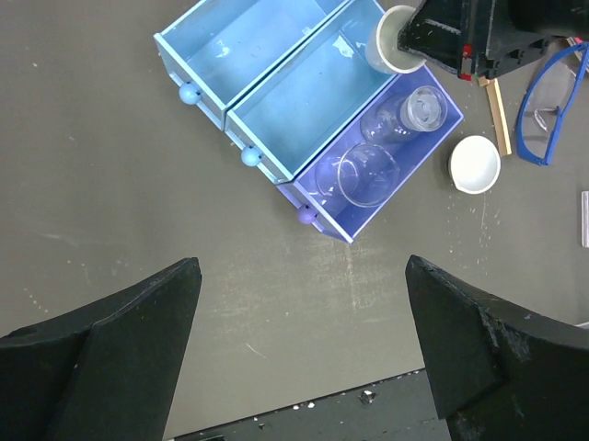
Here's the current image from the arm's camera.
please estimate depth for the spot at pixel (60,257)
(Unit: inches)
12.9

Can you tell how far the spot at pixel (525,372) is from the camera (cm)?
6.9

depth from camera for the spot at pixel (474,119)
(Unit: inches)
16.8

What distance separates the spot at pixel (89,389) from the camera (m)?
0.074

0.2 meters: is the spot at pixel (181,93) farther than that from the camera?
yep

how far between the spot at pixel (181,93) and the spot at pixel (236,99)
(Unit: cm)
5.5

